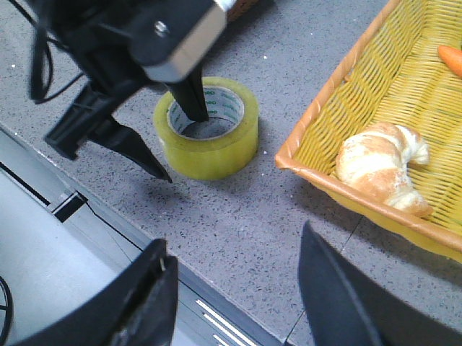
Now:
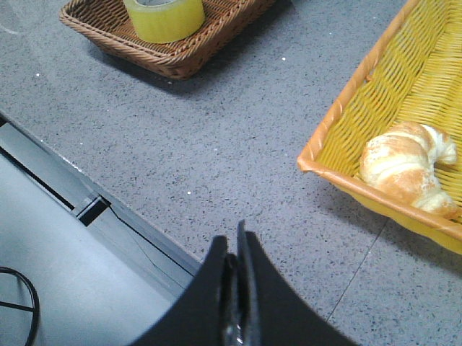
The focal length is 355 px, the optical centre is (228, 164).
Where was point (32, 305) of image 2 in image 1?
[6, 304]
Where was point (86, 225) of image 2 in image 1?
[62, 221]
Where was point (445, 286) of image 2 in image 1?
[414, 282]
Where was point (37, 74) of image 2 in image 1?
[13, 65]
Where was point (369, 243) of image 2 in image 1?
[344, 240]
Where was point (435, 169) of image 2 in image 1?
[408, 168]
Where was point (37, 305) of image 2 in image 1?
[11, 303]
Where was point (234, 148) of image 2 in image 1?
hidden
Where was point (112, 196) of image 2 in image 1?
[88, 191]
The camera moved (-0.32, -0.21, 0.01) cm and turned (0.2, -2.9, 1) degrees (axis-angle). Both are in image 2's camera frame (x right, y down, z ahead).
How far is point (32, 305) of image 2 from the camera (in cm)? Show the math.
Same point in image 1: (6, 304)
Lens distortion: small
Corrected for the turn = (6, 304) rotated by (-0.2, 2.9, -1) degrees = (32, 305)
Shift in x = 32 - 32 = 0 px, too small to triangulate
Depth ≈ 125.6 cm
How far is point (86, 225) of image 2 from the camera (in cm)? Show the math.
Same point in image 1: (62, 221)
Lens distortion: small
Corrected for the turn = (62, 221) rotated by (-0.2, 2.9, -1) degrees = (84, 224)
Shift in x = 84 - 86 = -2 px, too small to triangulate
Depth ≈ 65.9 cm
